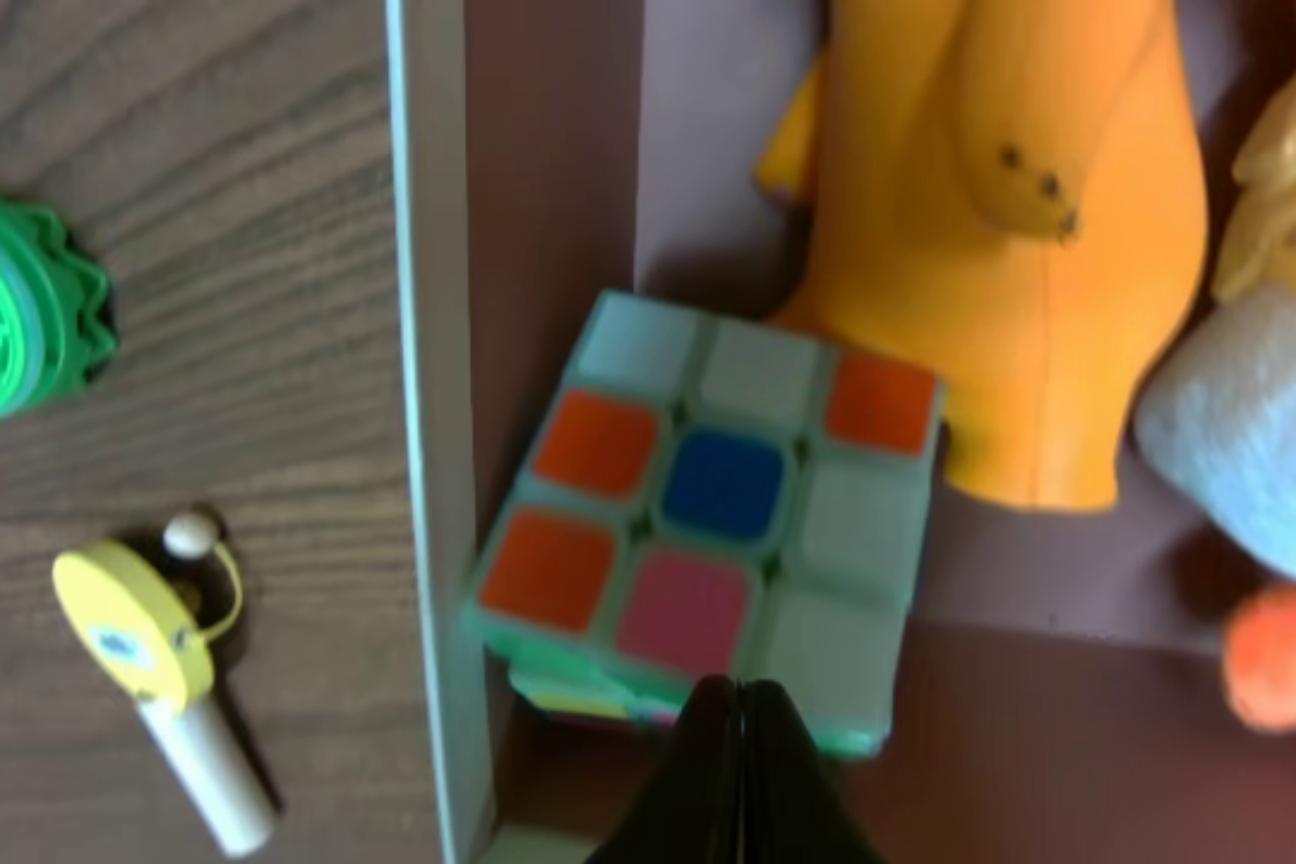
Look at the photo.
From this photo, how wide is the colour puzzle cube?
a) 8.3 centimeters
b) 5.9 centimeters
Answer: b)
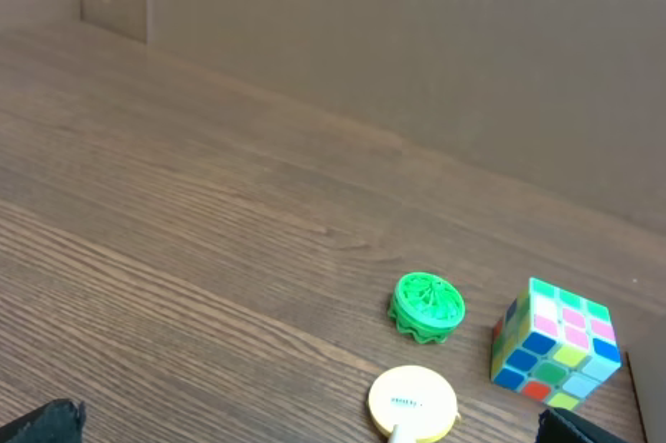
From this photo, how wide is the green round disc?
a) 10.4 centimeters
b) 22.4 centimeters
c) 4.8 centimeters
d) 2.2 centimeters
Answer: c)
